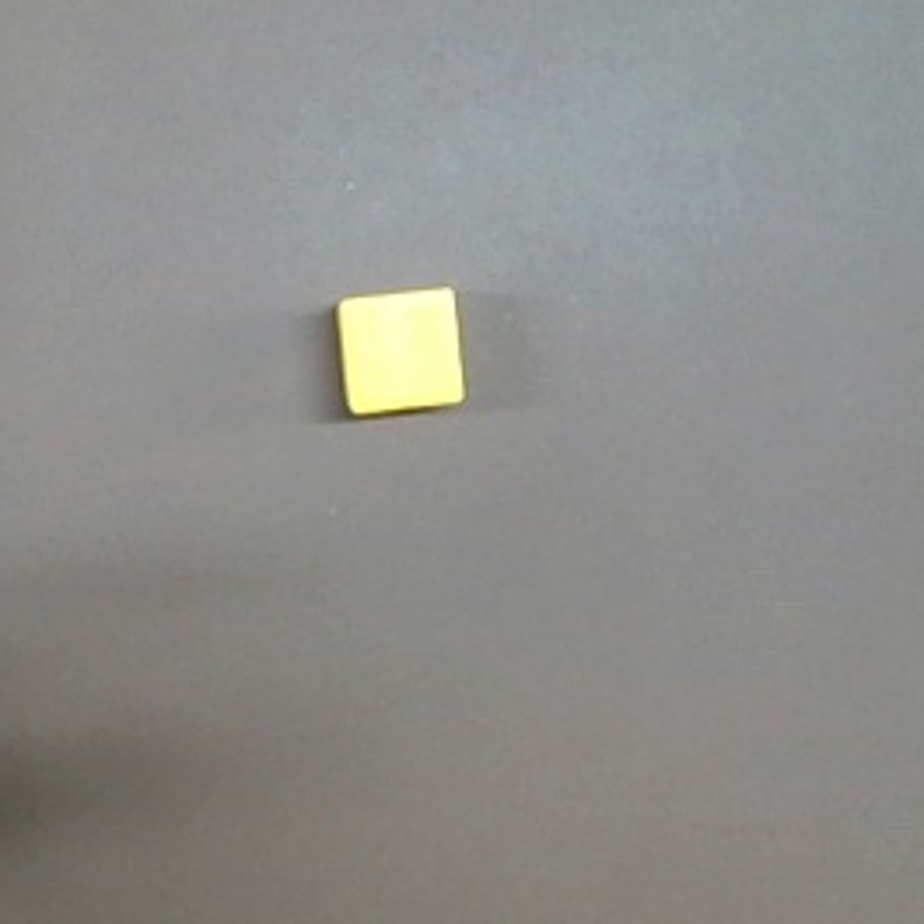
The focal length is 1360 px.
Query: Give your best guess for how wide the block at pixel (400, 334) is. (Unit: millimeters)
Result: 52 mm
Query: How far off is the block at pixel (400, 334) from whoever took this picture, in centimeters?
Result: 59.7 cm
